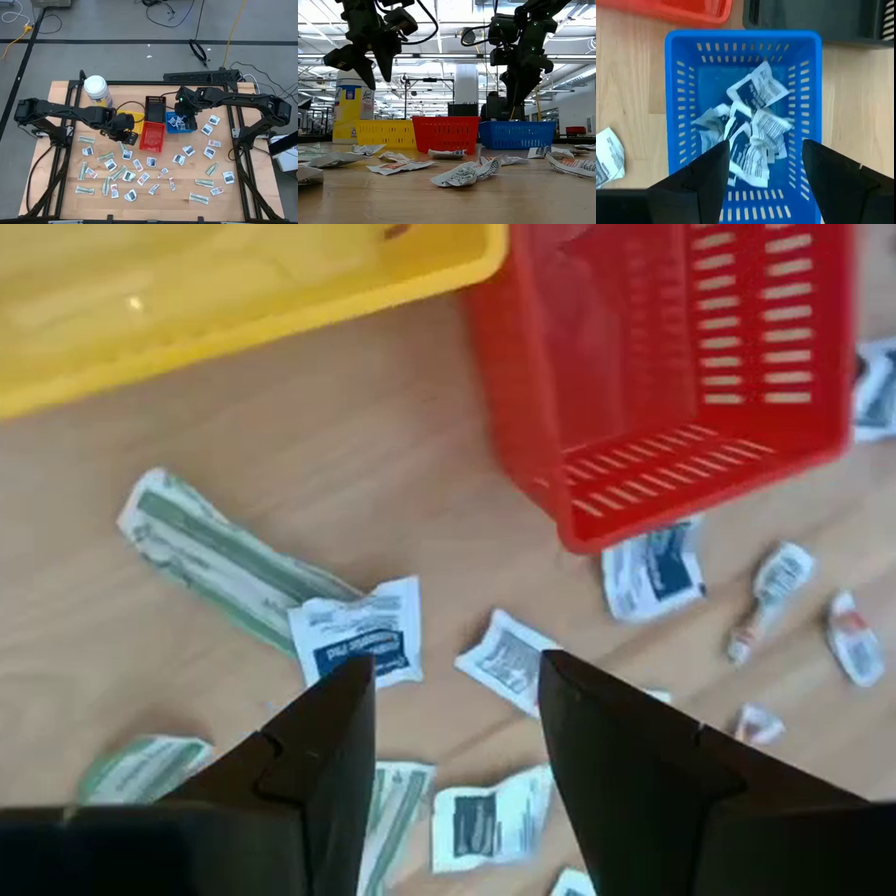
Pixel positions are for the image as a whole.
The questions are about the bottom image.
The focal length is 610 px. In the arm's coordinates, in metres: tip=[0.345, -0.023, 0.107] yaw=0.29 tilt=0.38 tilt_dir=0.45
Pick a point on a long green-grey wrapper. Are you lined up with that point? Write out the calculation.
Long green-grey wrapper: at (216, 558)
Spot straight below the gripper: (309, 537)
Offset right in the picture ≈ -0.031 m
Offset up in the picture ≈ -0.003 m
Picture right, in the arm's axes = (cos(yaw), sin(yaw)) = (cos(0.29), sin(0.29)) = (0.958, 0.286)
Picture up, in the arm's axes = (-sin(yaw), cos(yaw)) = (-0.286, 0.958)
Move = offset right × picture right + offset up × picture up = -0.031 × (0.958, 0.286) + (-0.003) × (-0.286, 0.958) = (-0.029, -0.012) m
Goal = tip + move = (0.345, -0.023) + (-0.029, -0.012) = (0.316, -0.035) m
Length of the move = √((-0.029)² + (-0.012)²) = 0.031 m
Lined up (within 0.02 m)? 0.031 ≥ 0.02, so no
